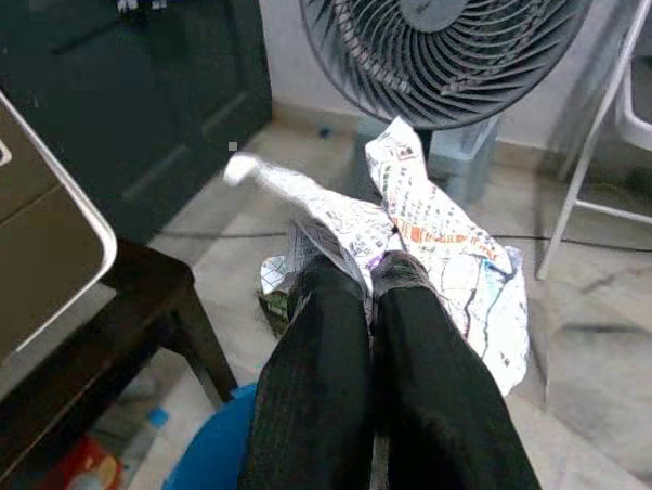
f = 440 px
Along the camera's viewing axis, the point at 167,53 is 1013 mm out.
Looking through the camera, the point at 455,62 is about 429 mm away.
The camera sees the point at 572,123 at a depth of 1140 mm.
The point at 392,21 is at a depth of 425 mm.
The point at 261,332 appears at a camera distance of 921 mm.
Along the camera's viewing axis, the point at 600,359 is 850 mm out.
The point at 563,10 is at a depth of 381 mm.
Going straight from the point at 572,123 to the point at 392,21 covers 929 mm.
